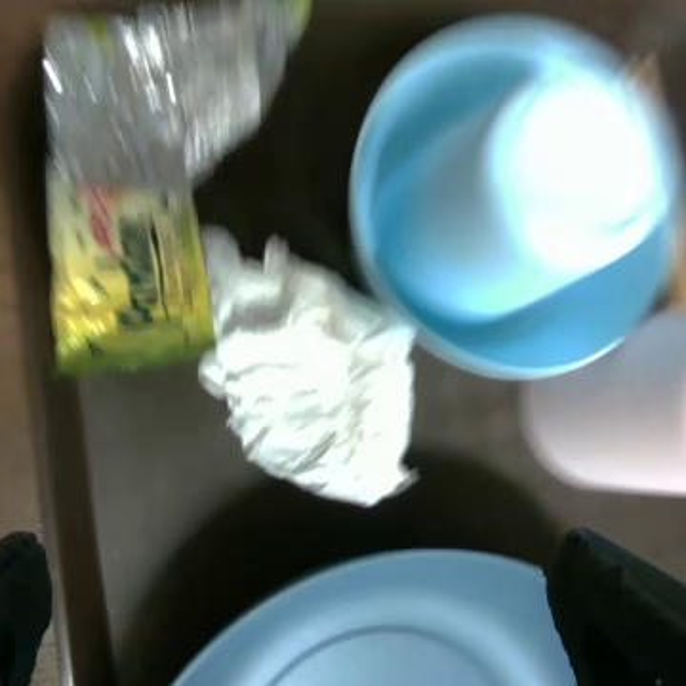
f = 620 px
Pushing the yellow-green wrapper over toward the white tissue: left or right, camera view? right
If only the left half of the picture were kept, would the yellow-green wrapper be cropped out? no
